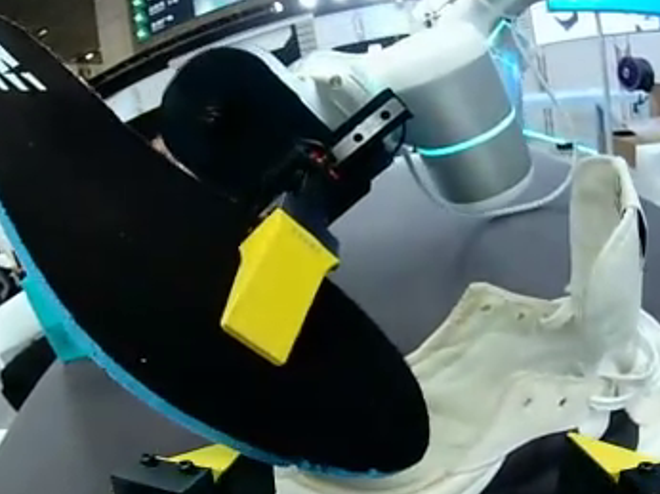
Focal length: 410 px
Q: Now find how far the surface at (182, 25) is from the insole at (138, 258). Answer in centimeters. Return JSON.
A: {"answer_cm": 706.0}
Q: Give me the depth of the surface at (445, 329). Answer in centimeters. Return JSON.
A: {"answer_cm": 17.9}
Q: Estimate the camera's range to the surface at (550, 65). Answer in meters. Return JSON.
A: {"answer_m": 3.888}
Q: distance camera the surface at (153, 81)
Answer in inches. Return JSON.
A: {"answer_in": 238.6}
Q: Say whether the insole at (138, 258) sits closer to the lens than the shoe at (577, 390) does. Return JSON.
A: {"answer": true}
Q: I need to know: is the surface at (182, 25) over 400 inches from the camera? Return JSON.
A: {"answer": false}
